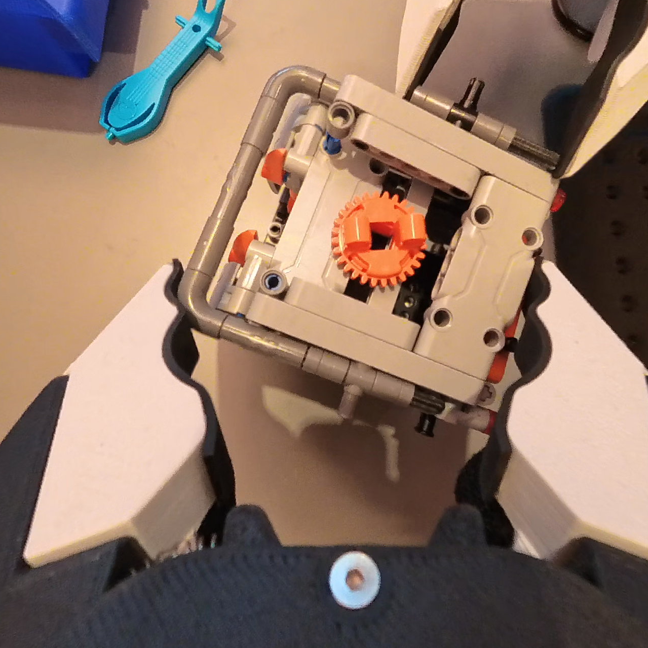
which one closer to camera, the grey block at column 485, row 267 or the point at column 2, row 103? The grey block at column 485, row 267
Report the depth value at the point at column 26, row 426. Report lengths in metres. 0.079 metres
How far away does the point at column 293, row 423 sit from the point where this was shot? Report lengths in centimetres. 21.6 centimetres
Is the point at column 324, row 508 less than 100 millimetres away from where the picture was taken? No
